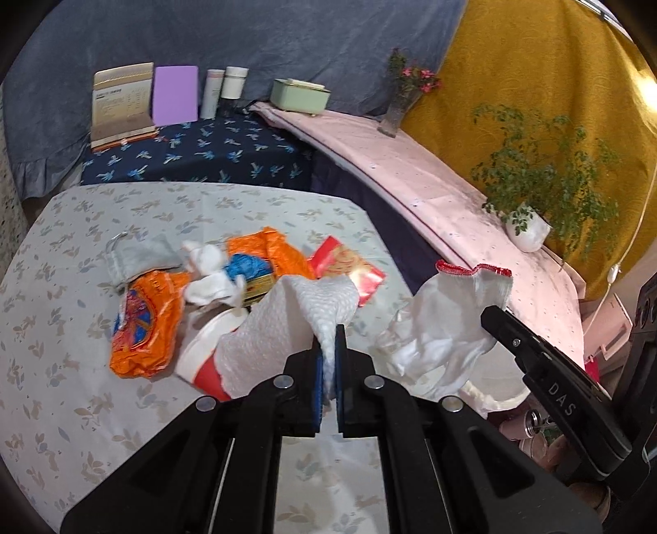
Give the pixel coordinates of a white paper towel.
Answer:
(283, 329)

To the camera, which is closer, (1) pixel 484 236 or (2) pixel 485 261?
(2) pixel 485 261

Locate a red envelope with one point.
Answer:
(349,271)

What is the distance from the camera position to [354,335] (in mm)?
275

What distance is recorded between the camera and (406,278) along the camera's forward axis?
2.371 feet

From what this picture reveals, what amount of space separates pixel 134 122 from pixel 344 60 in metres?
0.811

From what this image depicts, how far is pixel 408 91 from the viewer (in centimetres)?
84.0

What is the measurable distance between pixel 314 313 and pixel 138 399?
188 millimetres

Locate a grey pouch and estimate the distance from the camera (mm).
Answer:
[139,257], 229 mm

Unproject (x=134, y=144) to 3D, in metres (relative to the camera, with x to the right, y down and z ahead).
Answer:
(-0.508, -0.320, 0.456)

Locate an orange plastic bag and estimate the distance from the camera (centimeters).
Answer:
(148, 321), 17.4 centimeters

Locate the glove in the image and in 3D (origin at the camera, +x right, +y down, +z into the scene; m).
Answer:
[447,325], at (0.091, 0.045, 0.175)

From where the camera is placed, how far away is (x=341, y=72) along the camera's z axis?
823 millimetres

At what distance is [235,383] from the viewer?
16.0 cm

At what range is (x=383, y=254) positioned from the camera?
15.80 inches

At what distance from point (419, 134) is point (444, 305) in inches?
44.99

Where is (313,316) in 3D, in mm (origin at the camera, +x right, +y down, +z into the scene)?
(-7, 23, 118)

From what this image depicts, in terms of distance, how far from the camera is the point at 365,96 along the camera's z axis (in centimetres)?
97.8

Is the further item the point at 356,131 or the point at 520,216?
the point at 356,131

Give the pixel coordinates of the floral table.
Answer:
[61, 288]

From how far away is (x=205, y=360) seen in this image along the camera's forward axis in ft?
0.566

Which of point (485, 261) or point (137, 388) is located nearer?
point (137, 388)

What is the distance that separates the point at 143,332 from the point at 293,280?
0.500ft
